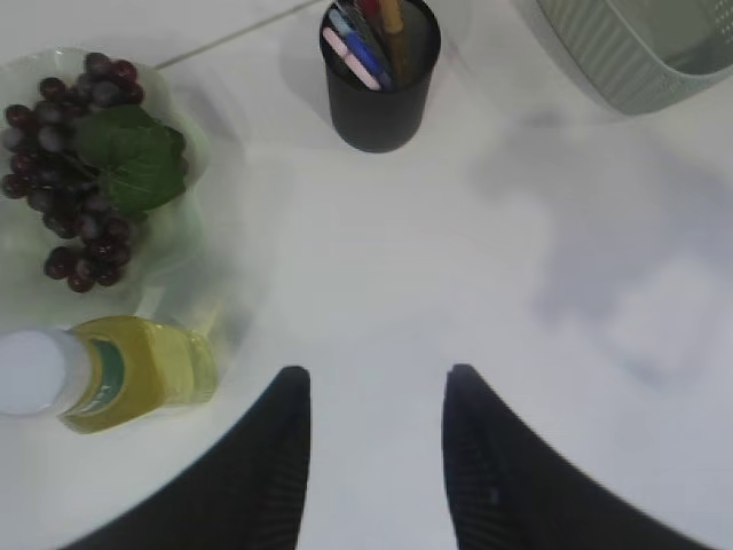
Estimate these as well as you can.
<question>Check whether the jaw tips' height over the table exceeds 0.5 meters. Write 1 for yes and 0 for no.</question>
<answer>0</answer>
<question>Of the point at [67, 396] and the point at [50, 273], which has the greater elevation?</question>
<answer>The point at [67, 396] is higher.</answer>
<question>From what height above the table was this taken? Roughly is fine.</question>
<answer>It's 0.45 meters up.</answer>
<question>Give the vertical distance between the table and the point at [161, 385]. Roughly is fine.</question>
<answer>Its height is 0.12 meters.</answer>
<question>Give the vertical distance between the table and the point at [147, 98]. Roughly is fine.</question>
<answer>Its height is 0.06 meters.</answer>
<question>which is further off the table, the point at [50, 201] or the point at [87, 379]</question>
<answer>The point at [87, 379] is higher.</answer>
